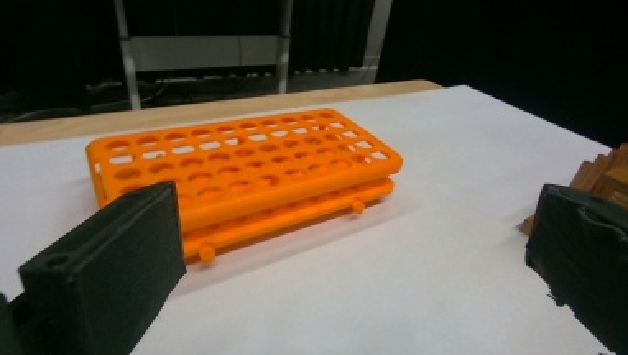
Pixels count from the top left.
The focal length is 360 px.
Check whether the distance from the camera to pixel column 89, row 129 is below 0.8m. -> Yes
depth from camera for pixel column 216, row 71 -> 225.9cm
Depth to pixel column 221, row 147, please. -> 30.6cm
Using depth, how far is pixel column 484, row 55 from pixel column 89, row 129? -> 117.5cm
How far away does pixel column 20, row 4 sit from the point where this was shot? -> 133.8cm
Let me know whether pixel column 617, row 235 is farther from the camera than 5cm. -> Yes
